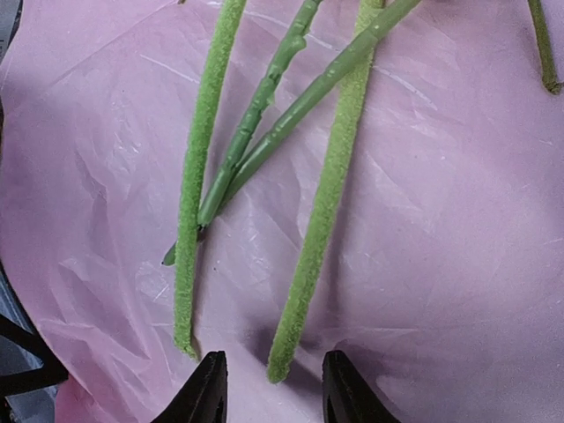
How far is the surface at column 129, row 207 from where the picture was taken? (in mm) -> about 119 mm
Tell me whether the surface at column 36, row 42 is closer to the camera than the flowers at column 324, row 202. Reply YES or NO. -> NO
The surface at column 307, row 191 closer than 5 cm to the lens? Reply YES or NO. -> NO
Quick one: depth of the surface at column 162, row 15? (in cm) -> about 10.3 cm
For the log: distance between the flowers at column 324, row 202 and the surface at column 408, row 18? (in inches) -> about 2.4 in
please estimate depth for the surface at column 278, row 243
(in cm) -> about 9.4 cm
